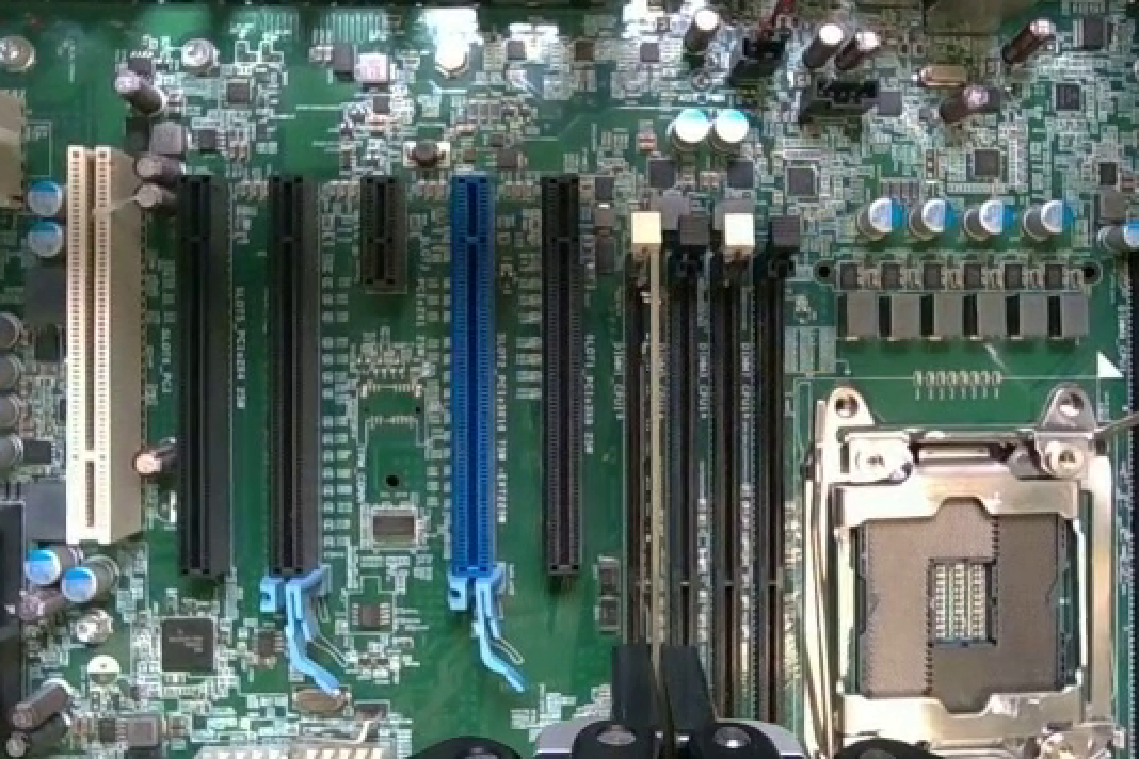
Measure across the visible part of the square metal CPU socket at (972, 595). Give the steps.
Real span ≈ 7.7 cm
Opposite edges: (804, 597), (1113, 594)
Span in the image = √((1113 - 804)² + (597 - 594)²) = 309 px
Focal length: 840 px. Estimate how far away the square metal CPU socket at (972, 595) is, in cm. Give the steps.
Depth = focal length × real span / span in the image = 840 × 7.7 / 309 = 20.9 cm
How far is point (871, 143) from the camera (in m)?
0.20
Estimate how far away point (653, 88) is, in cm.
20.1
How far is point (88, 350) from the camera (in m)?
0.18
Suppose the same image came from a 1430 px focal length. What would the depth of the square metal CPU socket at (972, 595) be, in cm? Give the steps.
Depth = focal length × real span / span in the image = 1430 × 7.7 / 309 = 35.6 cm
